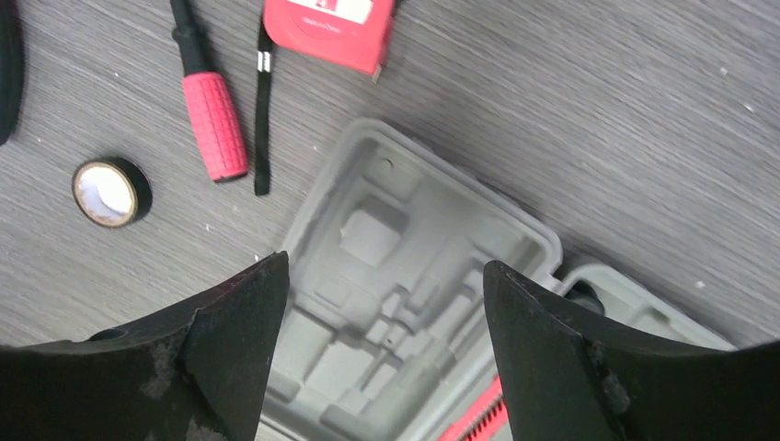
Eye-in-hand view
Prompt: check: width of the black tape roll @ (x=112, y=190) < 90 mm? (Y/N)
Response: Y

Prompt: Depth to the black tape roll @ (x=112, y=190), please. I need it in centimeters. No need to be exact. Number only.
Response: 23

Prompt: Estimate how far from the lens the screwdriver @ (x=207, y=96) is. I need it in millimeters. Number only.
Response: 197

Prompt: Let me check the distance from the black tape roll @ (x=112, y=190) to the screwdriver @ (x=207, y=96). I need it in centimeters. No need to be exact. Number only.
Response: 9

